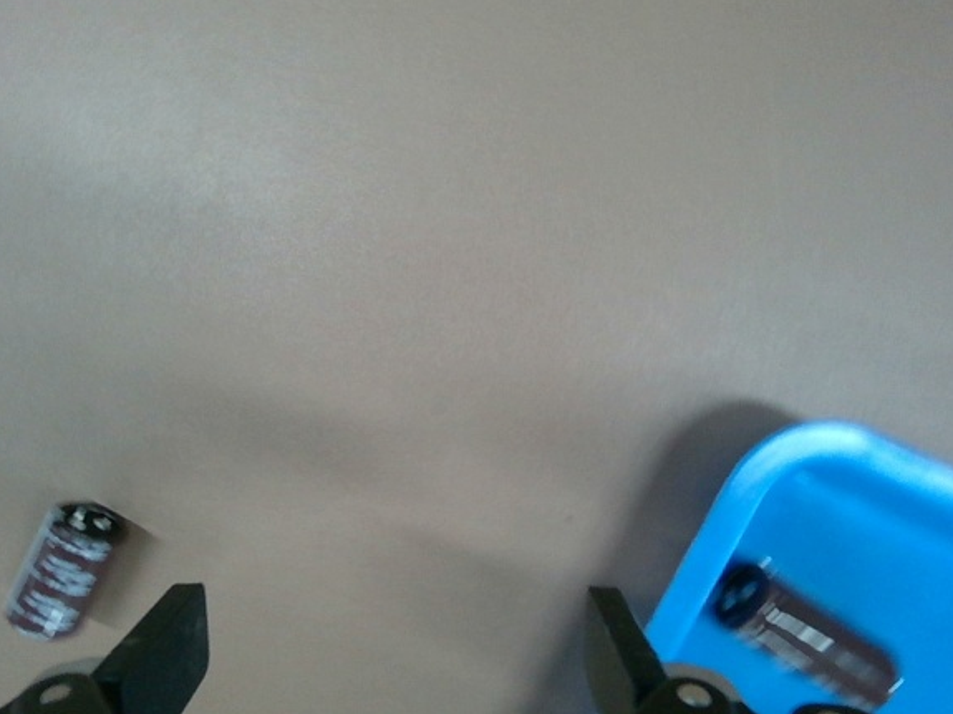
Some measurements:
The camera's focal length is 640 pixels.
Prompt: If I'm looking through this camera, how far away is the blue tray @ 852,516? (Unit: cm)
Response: Roughly 25.9 centimetres from the viewpoint.

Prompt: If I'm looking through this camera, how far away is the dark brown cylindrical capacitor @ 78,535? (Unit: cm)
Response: Roughly 24.5 centimetres from the viewpoint.

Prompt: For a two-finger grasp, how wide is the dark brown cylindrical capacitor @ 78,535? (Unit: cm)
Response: Something like 2.8 centimetres.

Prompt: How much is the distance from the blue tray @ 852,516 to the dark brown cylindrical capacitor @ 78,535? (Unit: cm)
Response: Estimated: 30.7 centimetres.

